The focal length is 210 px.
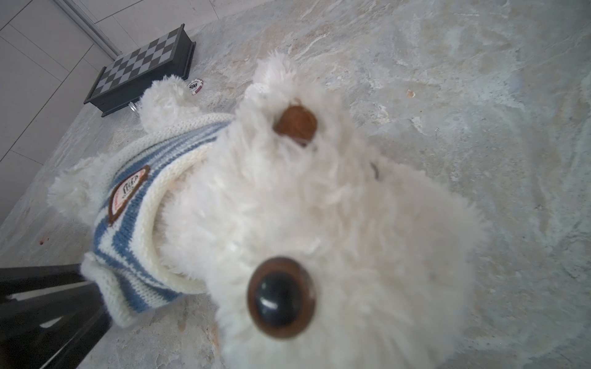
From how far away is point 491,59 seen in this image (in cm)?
21.7

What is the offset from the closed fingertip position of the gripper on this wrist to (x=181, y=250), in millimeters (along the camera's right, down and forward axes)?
(-52, -26, 12)

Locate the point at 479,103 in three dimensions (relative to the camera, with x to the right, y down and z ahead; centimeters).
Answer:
(19.0, -8.8, 20.2)

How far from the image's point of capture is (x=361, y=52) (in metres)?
0.28

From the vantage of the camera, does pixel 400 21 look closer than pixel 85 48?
Yes

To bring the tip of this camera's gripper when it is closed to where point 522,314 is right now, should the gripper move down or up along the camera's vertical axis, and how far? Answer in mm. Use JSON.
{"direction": "down", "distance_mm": 21}

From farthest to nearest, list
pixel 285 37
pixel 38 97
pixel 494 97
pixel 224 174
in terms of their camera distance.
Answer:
pixel 38 97
pixel 285 37
pixel 494 97
pixel 224 174

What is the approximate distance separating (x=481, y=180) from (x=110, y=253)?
10.87 inches

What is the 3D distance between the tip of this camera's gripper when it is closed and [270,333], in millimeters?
34

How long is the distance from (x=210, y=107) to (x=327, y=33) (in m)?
0.22

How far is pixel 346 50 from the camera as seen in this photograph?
29.7 cm

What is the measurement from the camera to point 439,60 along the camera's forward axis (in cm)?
23.7

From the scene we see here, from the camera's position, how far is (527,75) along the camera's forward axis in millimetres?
197

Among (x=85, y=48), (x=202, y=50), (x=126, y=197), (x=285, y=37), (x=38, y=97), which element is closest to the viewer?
(x=126, y=197)

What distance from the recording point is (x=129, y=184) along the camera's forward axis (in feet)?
0.41

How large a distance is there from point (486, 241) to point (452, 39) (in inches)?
8.89

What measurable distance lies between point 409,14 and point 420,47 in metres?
0.07

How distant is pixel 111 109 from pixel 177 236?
1.783 ft

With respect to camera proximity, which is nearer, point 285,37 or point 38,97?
point 285,37

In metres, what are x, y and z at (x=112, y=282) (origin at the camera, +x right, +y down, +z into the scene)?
(-0.096, 0.043, 0.116)

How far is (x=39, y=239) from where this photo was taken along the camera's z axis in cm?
37.2

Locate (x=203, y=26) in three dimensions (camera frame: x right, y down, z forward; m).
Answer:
(-0.200, -0.394, 0.506)

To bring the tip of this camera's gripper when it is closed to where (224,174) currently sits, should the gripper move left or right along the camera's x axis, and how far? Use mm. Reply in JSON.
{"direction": "left", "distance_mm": 22}

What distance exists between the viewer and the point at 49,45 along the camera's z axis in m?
0.55

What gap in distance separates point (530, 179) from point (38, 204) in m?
0.75

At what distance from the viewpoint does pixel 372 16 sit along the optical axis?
1.010 ft

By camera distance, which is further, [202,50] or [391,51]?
[202,50]
